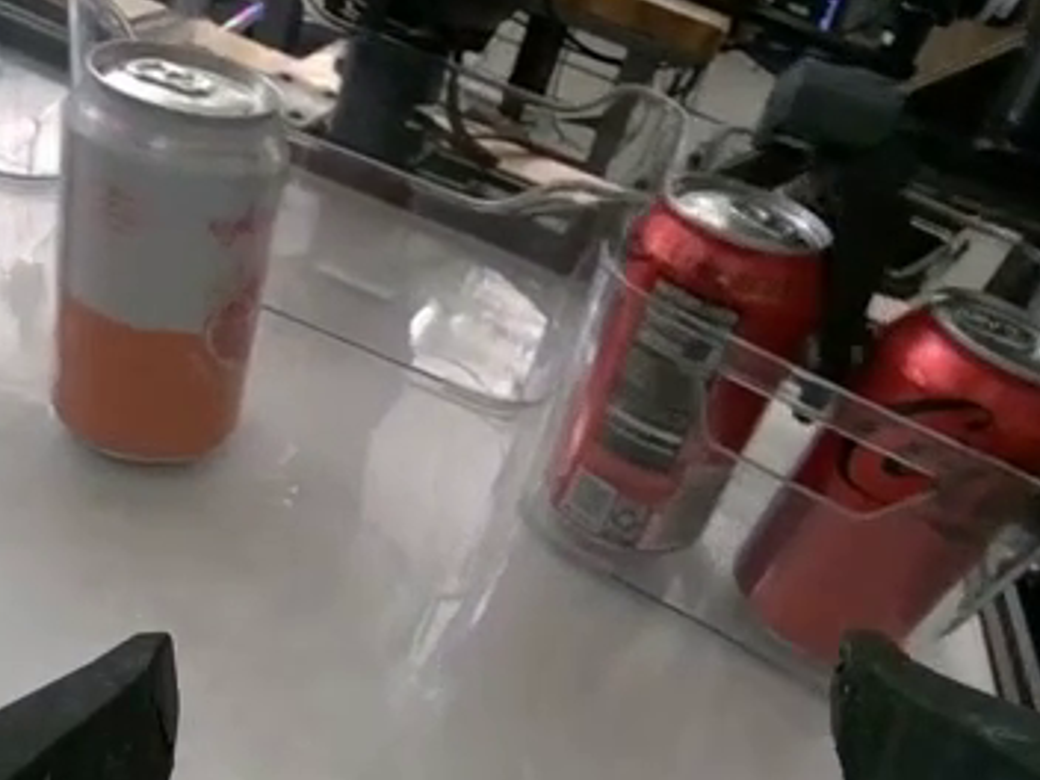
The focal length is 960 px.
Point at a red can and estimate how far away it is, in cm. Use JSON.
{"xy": [864, 551], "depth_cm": 30.9}
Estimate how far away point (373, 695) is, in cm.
28.8
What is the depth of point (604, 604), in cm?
34.6
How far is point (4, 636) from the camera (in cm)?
26.9
